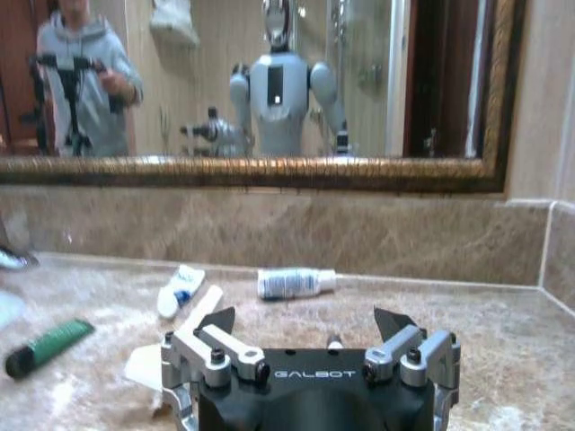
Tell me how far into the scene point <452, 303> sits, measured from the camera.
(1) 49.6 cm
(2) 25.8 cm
1
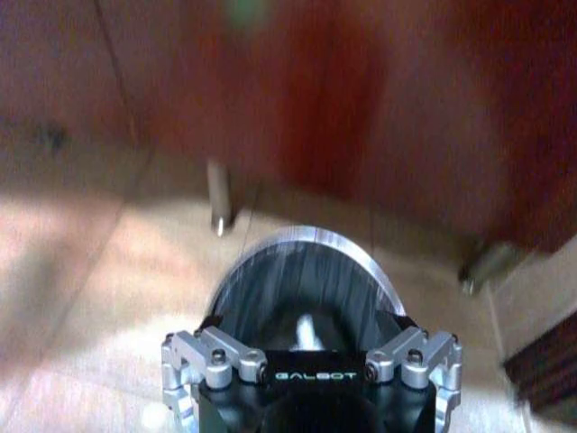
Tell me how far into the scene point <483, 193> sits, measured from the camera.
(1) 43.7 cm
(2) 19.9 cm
1
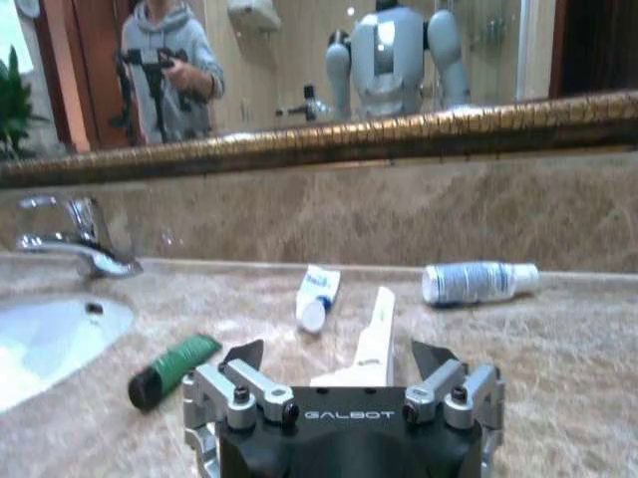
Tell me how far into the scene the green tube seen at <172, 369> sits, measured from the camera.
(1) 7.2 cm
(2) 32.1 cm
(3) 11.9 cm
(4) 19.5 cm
2
